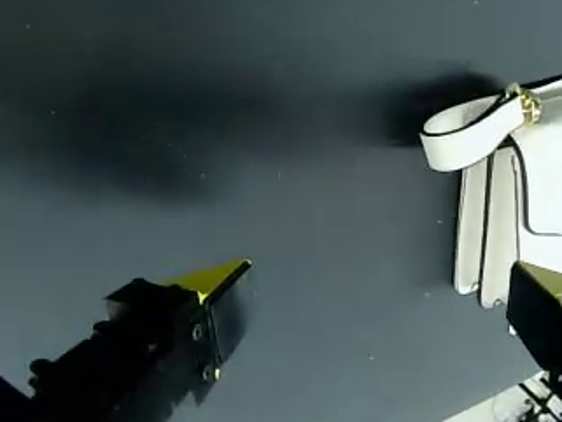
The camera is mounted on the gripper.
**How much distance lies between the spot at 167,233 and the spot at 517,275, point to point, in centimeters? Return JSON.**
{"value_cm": 15.4}

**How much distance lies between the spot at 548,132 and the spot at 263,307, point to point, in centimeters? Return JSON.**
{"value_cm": 18.7}

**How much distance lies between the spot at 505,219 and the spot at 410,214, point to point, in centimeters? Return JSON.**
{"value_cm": 5.5}

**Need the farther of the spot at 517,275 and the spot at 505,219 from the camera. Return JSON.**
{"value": "spot at 505,219"}

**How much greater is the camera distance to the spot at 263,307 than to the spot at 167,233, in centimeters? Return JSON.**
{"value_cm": 3.3}

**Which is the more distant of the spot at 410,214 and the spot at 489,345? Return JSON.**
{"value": "spot at 489,345"}

